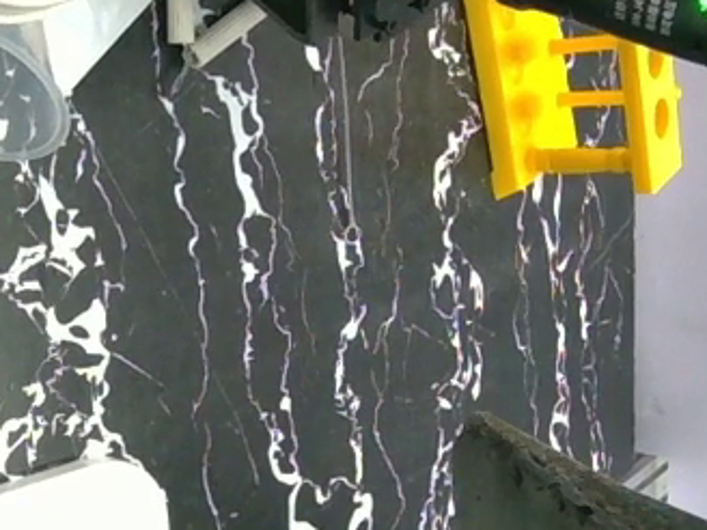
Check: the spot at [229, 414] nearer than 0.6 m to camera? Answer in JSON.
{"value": true}
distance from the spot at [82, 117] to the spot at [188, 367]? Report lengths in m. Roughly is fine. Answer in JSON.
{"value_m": 0.12}
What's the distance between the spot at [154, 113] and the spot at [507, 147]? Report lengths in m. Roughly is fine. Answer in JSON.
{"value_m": 0.25}
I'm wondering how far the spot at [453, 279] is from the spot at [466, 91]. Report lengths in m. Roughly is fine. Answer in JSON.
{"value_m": 0.10}
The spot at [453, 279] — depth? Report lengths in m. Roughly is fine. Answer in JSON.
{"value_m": 0.55}
